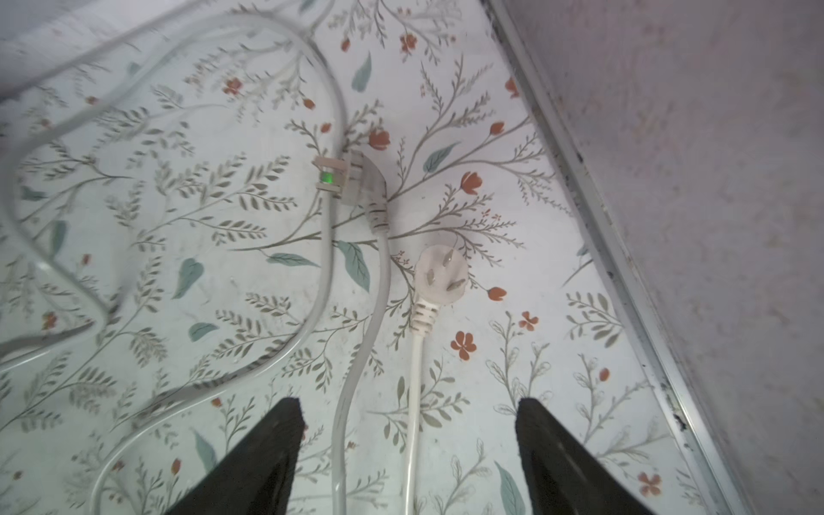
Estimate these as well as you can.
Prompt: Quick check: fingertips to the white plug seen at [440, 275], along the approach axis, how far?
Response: About 0.09 metres

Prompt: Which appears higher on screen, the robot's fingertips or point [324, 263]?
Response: Point [324, 263]

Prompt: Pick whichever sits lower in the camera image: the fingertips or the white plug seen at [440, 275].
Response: The fingertips

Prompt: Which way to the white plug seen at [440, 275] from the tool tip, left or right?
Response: Right

